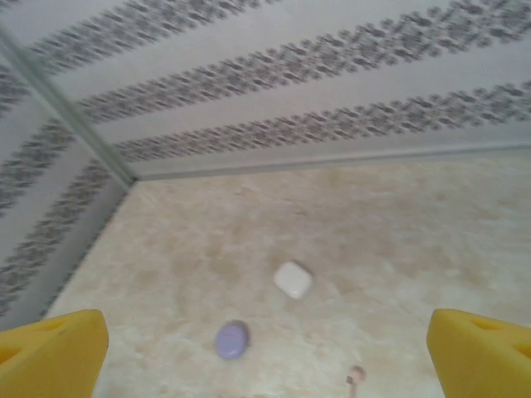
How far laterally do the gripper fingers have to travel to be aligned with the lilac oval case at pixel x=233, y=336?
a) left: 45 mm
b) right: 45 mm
a
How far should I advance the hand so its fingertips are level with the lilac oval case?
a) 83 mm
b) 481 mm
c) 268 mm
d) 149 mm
c
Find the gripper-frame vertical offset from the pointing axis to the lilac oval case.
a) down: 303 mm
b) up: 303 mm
a
